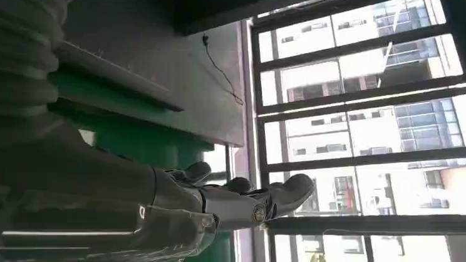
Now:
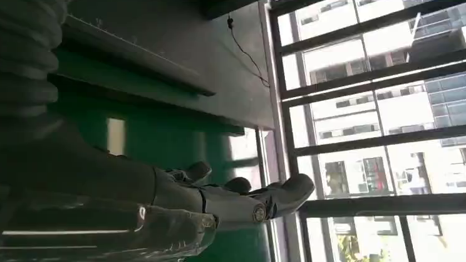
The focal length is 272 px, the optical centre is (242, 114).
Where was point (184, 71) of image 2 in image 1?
[153, 86]
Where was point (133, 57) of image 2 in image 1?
[98, 71]
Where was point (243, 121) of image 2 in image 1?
[212, 137]
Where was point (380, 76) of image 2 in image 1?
[353, 98]
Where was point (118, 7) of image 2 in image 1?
[86, 20]
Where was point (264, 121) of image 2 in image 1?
[234, 138]
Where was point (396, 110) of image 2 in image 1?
[366, 131]
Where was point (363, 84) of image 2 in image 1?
[337, 106]
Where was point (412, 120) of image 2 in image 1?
[381, 142]
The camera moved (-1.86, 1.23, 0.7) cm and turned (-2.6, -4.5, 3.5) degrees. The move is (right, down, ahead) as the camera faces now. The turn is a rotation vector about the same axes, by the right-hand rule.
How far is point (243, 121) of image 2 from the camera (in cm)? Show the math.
In image 1: (212, 137)
Lens distortion: small
With the camera's turn undone = (212, 137) rotated by (2.6, 4.5, -3.5) degrees = (235, 126)
Disparity in x = 235 - 243 = -8 px, too small to triangulate
Estimated depth ≈ 66.4 cm
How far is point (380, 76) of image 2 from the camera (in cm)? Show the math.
In image 1: (353, 98)
Lens distortion: small
With the camera's turn undone = (353, 98) rotated by (2.6, 4.5, -3.5) degrees = (378, 77)
Disparity in x = 378 - 380 = -2 px, too small to triangulate
Estimated depth ≈ 242.5 cm
